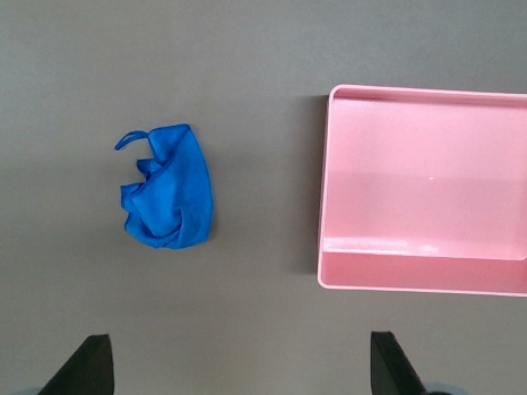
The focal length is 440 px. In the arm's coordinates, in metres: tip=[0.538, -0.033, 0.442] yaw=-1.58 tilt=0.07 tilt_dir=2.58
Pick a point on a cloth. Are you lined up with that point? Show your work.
Cloth: pixel (169, 207)
Going straight down, the gripper lands at: (270, 169)
Error right in the image ≈ -0.134 m
Error up in the image ≈ -0.043 m
Image right, in the arm's axes = (cos(yaw), sin(yaw)) = (cos(-1.58), sin(-1.58)) = (-0.009, -1.000)
Image up, in the arm's axes = (-sin(yaw), cos(yaw)) = (1.000, -0.009)
Move = error right × image right + error up × image up = -0.134 × (-0.009, -1.000) + (-0.043) × (1.000, -0.009) = (-0.042, 0.134) m
Goal = tip + move = (0.538, -0.033) + (-0.042, 0.134) = (0.496, 0.101) m
Distance to move = √((-0.042)² + 0.134²) = 0.140 m
Lined up (within 0.02 m)? 0.140 ≥ 0.02, so no
